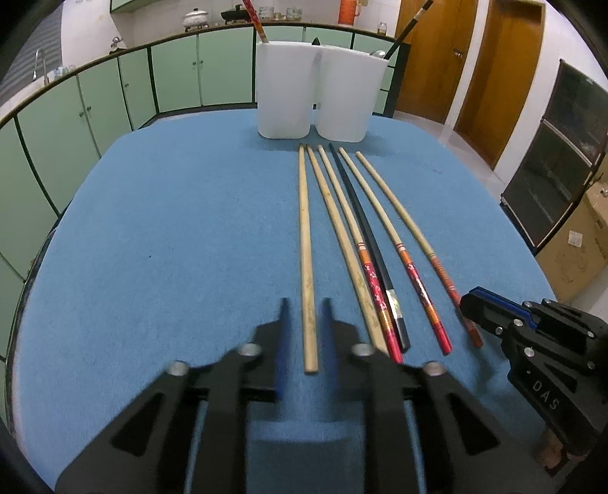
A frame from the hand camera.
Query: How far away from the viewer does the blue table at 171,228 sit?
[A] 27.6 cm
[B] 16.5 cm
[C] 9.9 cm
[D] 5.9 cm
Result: B
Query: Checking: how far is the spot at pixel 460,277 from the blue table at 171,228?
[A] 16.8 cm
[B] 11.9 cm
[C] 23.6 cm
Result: C
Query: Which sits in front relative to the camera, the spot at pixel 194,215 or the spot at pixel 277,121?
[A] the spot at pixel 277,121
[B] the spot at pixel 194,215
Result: B
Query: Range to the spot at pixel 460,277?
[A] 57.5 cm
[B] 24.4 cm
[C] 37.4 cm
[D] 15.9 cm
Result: D
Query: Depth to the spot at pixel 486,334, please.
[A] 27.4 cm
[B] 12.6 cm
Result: B
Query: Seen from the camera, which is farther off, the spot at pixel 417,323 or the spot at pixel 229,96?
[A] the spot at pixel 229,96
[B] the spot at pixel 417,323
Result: A
